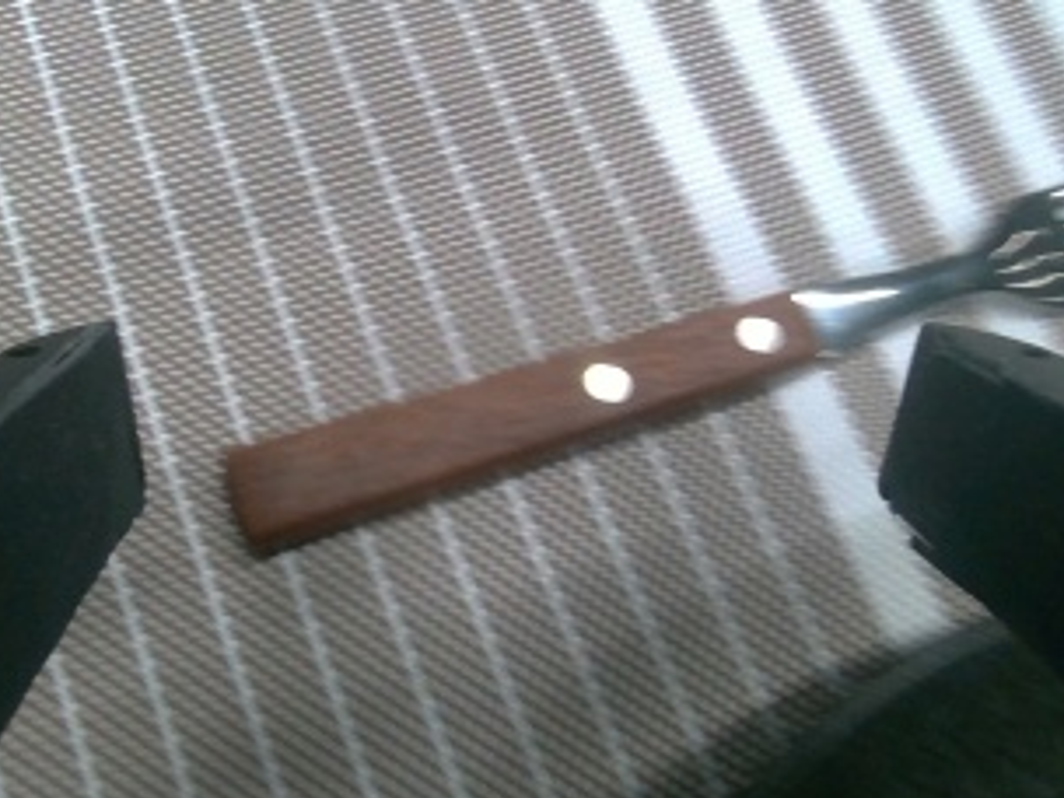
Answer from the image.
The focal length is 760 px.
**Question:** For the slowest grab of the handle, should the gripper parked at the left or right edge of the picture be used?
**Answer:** right

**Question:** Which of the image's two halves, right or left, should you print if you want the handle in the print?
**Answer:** left

